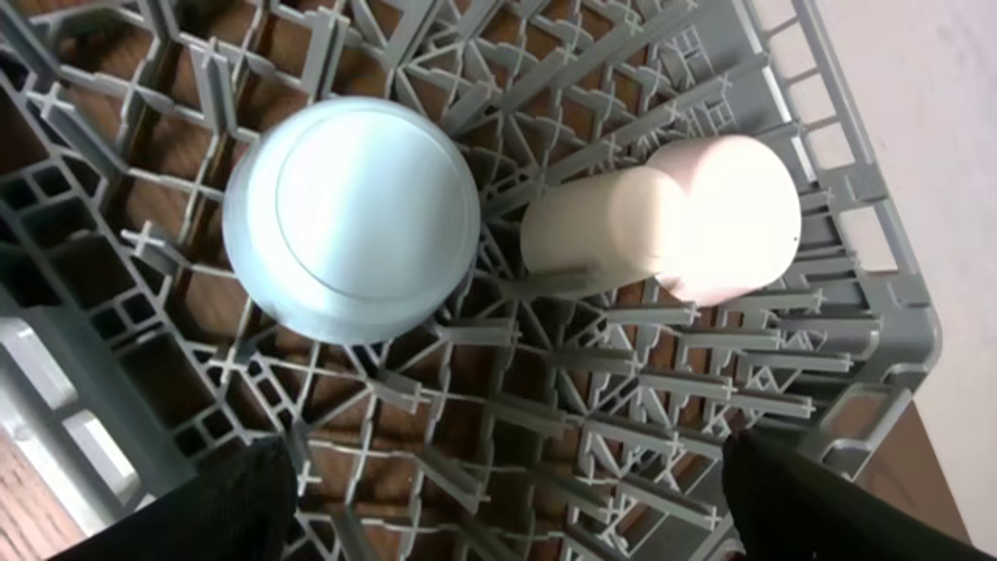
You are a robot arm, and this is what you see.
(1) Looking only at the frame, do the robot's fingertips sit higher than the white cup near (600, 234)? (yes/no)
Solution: No.
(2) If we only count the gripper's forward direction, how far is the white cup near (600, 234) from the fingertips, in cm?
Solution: 18.0
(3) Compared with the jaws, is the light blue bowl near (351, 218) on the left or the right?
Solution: left
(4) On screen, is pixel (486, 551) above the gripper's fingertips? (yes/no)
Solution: No.
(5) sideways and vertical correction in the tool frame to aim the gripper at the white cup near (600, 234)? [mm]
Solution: 51 to the right, then 23 down
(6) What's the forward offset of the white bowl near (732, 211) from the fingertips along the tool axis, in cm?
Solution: 22.7
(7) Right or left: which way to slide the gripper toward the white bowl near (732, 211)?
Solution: right
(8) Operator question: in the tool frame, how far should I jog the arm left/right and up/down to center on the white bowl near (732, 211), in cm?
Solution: 14.1 to the right, then 2.5 down
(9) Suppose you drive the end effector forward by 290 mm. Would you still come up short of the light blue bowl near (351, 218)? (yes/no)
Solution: No.
